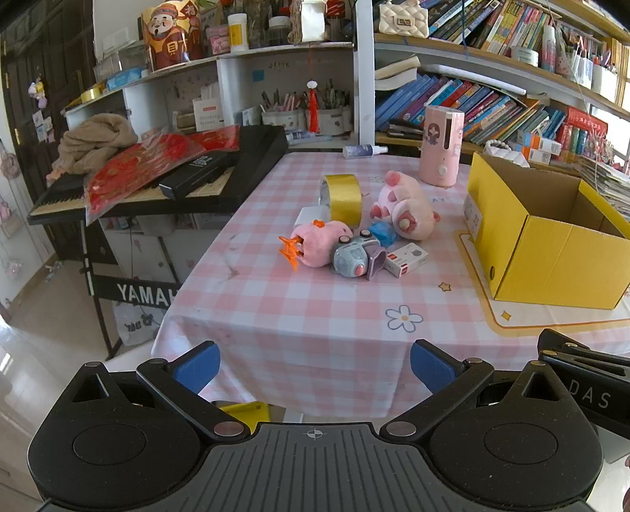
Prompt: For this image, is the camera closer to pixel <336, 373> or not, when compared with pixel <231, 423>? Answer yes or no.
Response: No

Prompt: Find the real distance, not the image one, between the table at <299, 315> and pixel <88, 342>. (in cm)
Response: 140.3

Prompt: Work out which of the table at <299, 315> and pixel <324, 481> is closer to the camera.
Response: pixel <324, 481>

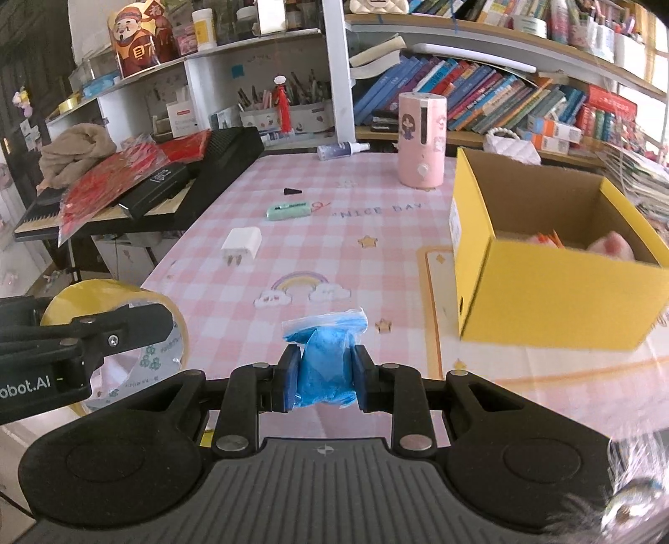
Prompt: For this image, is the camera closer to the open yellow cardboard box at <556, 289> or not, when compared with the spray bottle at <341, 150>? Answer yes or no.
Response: Yes

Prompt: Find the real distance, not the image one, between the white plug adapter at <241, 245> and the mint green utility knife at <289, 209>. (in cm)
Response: 11.6

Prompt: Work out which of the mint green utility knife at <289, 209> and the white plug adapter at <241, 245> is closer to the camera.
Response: white plug adapter

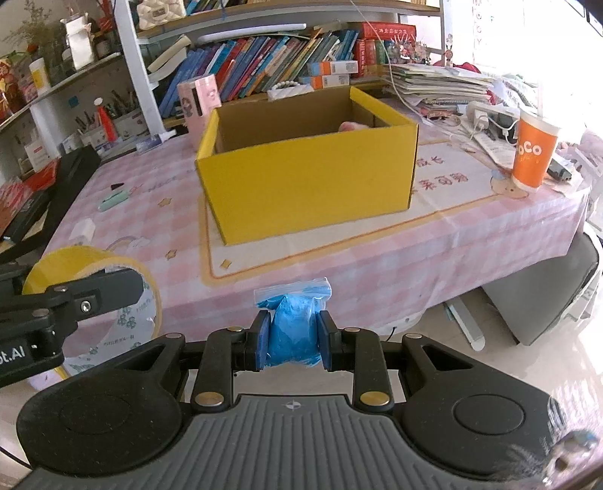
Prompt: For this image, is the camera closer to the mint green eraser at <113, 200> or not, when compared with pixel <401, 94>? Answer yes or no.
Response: Yes

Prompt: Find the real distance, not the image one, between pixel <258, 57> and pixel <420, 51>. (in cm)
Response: 53.5

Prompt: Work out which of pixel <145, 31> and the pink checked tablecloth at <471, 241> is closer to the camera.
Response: pink checked tablecloth at <471, 241>

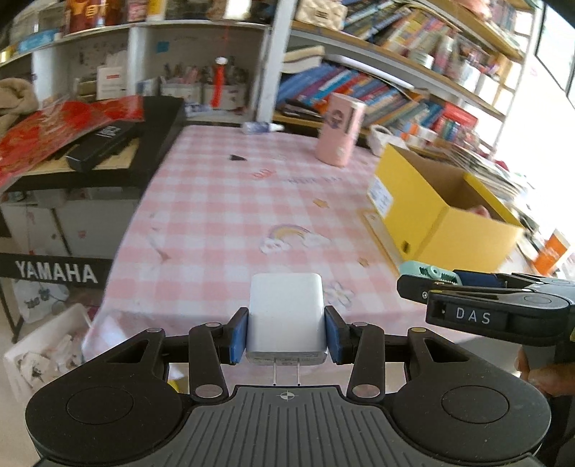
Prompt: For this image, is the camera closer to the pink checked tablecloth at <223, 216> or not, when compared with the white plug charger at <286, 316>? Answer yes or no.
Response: No

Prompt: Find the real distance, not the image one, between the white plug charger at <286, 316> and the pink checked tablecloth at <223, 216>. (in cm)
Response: 27.6

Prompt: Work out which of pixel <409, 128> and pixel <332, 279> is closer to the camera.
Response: pixel <332, 279>

